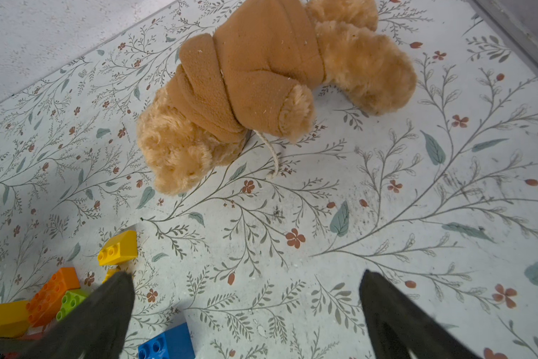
[request] To slide the brown plush toy horizontally in the image until it touches the small blue brick at (166, 352), which way does the brown plush toy move, left or right?
1: left
2: right
[reply] 1
[request] To spot the lime green brick at (75, 294) near the end of an edge-to-edge sweep of the photo, should the sweep begin at the right or left edge?
1: left
2: right
[reply] 2
[request] If the photo were cut vertically halfway between the lime green brick at (75, 294) and the brown plush toy, would the brown plush toy be on the right or left piece?
1: left
2: right
[reply] 2
[request] If you cropped rows off the top of the photo one at a time, which of the brown plush toy or the small blue brick at (166, 352) would disappear first?
1: the brown plush toy
2: the small blue brick
[reply] 1
